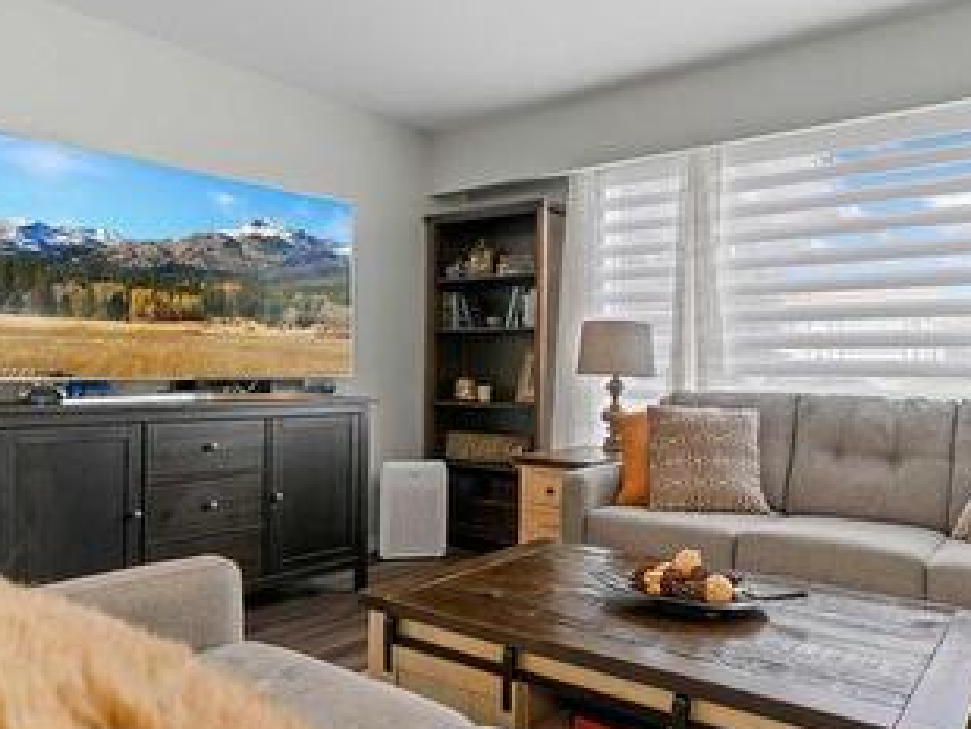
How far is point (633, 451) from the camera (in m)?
2.950
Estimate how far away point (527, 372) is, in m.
4.090
